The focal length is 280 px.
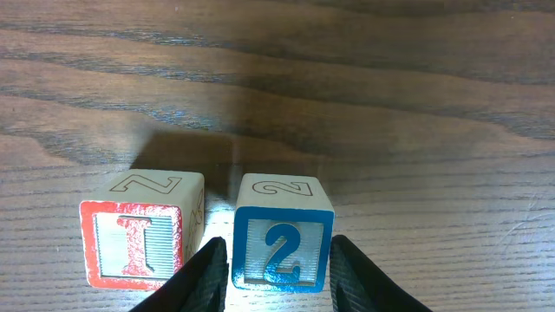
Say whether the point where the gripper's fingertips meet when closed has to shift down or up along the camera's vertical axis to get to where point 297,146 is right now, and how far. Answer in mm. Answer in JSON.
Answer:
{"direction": "up", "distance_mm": 38}

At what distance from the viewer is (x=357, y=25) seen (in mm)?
99

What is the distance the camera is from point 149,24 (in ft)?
0.318

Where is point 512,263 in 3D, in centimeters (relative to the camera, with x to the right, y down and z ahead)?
(10.7, 4.9, 12.6)

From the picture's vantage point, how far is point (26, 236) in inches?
4.53

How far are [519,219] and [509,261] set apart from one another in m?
0.021

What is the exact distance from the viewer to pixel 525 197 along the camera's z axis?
4.64 inches

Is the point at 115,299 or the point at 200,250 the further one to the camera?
the point at 115,299

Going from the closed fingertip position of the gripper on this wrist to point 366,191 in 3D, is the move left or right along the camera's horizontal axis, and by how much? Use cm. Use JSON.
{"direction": "right", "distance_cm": 3.8}

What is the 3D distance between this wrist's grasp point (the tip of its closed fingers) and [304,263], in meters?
0.015

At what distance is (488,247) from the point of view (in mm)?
123

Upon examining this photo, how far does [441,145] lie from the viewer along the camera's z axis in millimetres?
111

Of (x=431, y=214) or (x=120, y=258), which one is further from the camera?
(x=431, y=214)

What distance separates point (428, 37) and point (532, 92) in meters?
0.047

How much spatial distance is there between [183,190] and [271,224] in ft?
0.106

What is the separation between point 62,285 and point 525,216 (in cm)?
20.3

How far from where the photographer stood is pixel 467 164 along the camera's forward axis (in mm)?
113

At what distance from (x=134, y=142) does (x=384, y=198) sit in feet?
0.334

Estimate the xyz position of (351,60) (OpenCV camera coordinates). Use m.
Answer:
(0.028, -0.034, 0.102)

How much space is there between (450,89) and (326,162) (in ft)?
0.178

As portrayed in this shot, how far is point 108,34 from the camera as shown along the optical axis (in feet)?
0.319

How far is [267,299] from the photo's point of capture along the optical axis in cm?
12.7

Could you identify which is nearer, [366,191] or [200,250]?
[200,250]

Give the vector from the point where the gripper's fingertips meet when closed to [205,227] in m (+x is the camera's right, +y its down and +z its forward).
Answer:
(-0.028, -0.005, 0.022)

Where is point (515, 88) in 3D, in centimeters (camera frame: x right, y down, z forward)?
(9.2, -2.5, 10.6)
